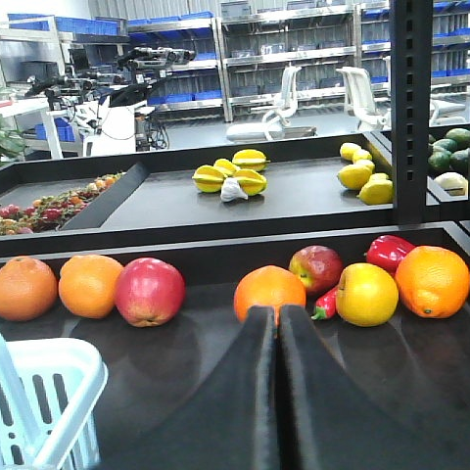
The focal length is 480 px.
How far is it, along the gripper's heading, from the fingertips to the basket at (47, 420)?
A. 21 centimeters
B. 15 centimeters
A. 21 centimeters
The basket at (47, 420) sideways from the fingers: how far?
A. left 19 centimeters
B. right 19 centimeters
A. left 19 centimeters
quick one: wrist camera frame, up or down for the fingers to point at the basket at (47, 420)
A. up
B. down
B. down
